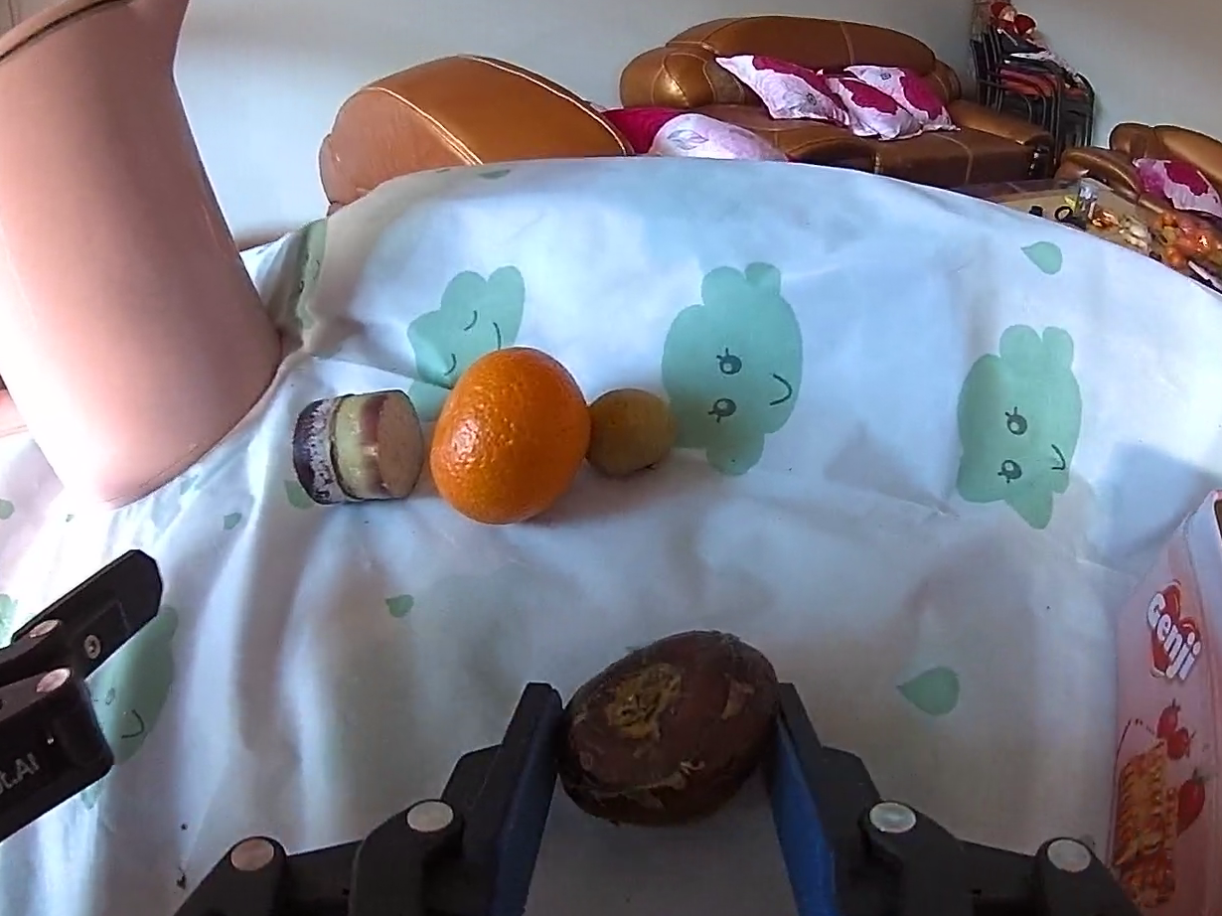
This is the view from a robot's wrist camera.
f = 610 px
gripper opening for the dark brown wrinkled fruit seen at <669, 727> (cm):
3.6
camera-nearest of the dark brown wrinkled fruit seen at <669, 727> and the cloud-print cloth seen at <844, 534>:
dark brown wrinkled fruit
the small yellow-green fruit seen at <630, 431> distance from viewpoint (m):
0.168
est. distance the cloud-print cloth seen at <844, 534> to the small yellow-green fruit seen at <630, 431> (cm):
6.5
